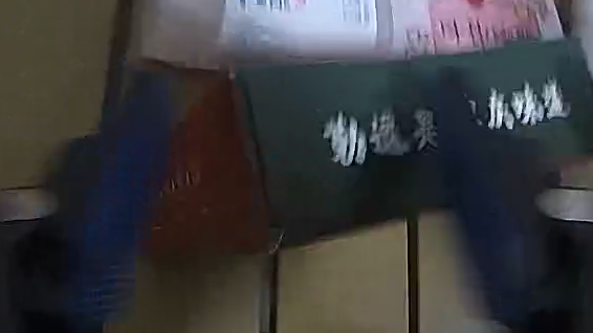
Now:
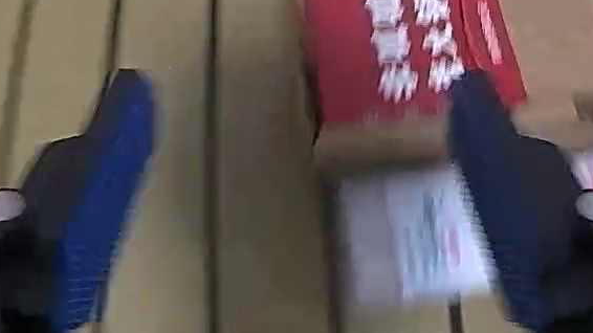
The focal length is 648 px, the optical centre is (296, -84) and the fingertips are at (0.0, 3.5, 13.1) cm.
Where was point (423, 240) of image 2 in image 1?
out of view
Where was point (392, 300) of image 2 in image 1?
[208, 20]
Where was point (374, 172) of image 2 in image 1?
out of view
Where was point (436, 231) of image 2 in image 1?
out of view
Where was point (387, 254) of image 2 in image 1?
out of view
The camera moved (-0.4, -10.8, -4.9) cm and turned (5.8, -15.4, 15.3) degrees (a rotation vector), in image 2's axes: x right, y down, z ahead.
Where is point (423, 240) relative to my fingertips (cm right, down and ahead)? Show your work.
Match in image 1: out of view, so can't triangulate
Estimated depth ~ 24.7 cm
Right of the camera ~ 5.4 cm
Down from the camera ~ 13.8 cm
Offset = (right, down, depth) - fingertips = (5.4, 13.8, 24.7) - (0.0, 3.5, 13.1) = (5.4, 10.3, 11.6) cm
Would closing now pinch that exact spot? no
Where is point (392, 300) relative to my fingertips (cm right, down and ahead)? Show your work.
Match in image 1: (208, 20)
Lens distortion: too large to triangulate
Estimated depth ~ 23.6 cm
Right of the camera ~ 4.1 cm
Down from the camera ~ 16.2 cm
Offset = (right, down, depth) - fingertips = (4.1, 16.2, 23.6) - (0.0, 3.5, 13.1) = (4.1, 12.7, 10.5) cm
Would closing now pinch that exact spot? no
